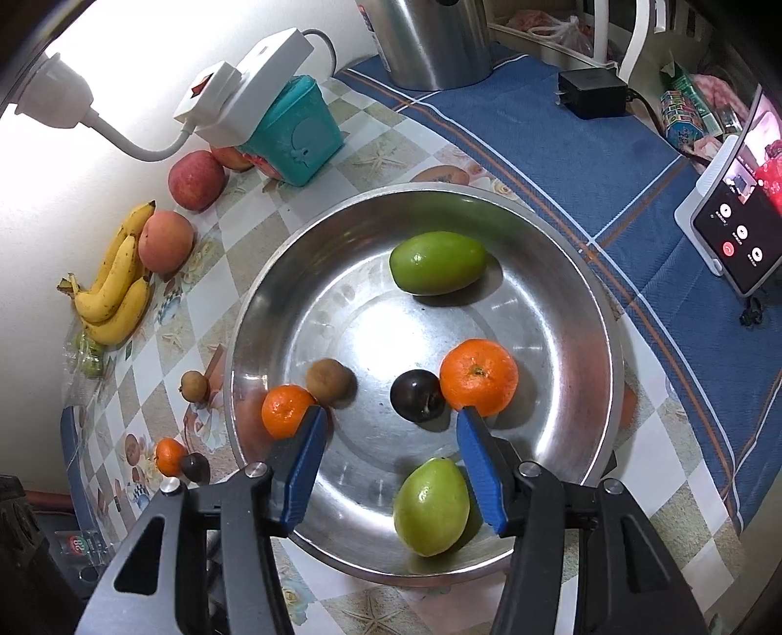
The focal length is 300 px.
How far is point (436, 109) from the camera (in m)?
0.222
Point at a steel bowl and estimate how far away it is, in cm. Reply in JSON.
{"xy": [327, 296], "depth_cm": 20.2}
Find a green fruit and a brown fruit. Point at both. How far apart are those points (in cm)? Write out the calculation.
Green fruit: at (433, 263), depth ≈ 15.5 cm
Brown fruit: at (330, 382), depth ≈ 17.0 cm
Gap in the image plane ≈ 8.7 cm
Depth gap = 17.0 − 15.5 = 1.5 cm
Total distance = √(gap in the image plane² + depth gap²) = √(8.7² + 1.5²) = 8.8 cm
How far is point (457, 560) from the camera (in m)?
0.119
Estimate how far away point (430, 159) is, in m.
0.207
